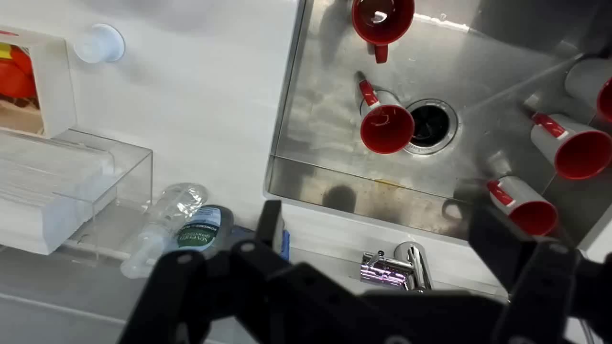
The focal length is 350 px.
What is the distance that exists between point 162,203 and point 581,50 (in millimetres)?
689

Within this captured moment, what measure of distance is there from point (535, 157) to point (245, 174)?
1.644ft

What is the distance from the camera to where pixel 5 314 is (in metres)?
0.47

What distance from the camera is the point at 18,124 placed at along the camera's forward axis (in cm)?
52.7

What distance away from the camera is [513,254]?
0.12 meters

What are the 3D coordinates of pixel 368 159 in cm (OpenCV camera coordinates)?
(10.6, -2.5, 62.1)

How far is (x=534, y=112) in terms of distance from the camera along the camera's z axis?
575mm

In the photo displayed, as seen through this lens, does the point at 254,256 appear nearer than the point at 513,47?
Yes

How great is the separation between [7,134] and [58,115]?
0.325 feet

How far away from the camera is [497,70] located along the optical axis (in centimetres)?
54.4

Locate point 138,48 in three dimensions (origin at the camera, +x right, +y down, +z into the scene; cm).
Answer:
(-23.9, -17.7, 49.5)

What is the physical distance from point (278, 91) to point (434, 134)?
0.916 ft

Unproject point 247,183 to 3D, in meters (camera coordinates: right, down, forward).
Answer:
(-0.102, 0.017, 0.591)

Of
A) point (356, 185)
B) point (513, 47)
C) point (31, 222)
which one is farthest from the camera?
point (356, 185)

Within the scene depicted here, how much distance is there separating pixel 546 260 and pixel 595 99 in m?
0.54

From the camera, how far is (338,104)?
57.7 centimetres

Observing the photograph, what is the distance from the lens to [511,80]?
55.0 cm

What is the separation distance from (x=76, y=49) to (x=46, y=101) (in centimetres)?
9.3

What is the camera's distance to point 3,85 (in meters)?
0.48

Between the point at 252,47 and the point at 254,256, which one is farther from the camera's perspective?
the point at 252,47

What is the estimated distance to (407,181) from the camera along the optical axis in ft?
2.10

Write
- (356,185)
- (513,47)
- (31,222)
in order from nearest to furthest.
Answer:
1. (31,222)
2. (513,47)
3. (356,185)
